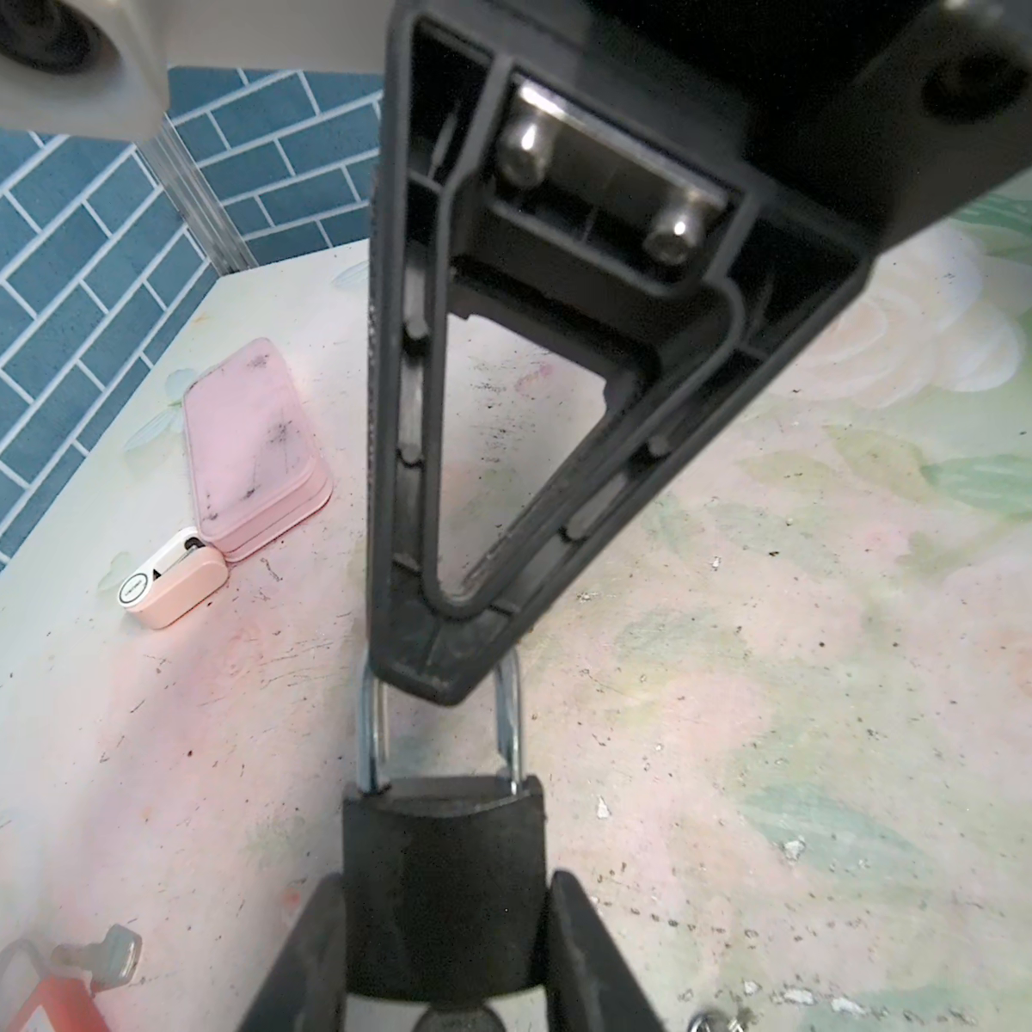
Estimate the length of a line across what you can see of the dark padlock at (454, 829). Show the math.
Physical span ~ 3.1 cm
Opposite edges: (343, 833), (543, 827)
Span in pixels = sqrt((543 - 343)**2 + (833 - 827)**2) = 200 px
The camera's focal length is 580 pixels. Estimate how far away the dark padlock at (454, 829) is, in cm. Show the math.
Distance from the camera = focal length * physical span / span in pixels = 580 * 3.1 / 200 = 9.0 cm
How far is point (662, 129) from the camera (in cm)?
6.7
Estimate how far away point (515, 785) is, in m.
0.093
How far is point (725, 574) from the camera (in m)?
0.256
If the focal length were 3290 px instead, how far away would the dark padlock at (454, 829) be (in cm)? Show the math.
Distance from the camera = focal length * physical span / span in pixels = 3290 * 3.1 / 200 = 51.0 cm
